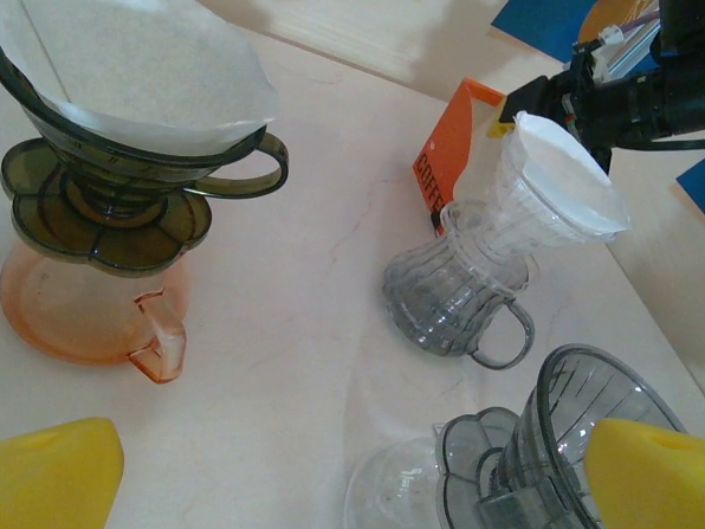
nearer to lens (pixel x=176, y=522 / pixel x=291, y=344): pixel x=176, y=522
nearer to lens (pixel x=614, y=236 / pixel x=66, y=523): pixel x=66, y=523
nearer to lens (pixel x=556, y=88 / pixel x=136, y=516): pixel x=136, y=516
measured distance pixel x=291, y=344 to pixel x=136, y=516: 0.15 metres
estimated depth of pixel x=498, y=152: 0.48 metres
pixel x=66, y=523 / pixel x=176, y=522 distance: 0.20 metres
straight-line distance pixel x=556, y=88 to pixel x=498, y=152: 0.09 metres
